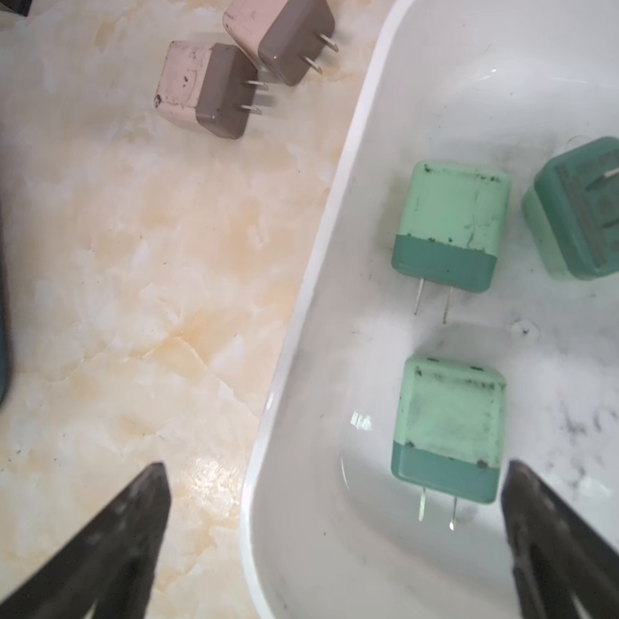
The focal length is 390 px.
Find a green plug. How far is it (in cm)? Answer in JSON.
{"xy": [593, 221], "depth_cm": 13.1}
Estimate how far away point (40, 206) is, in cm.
26.9
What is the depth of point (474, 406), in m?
0.153
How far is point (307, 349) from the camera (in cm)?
14.3
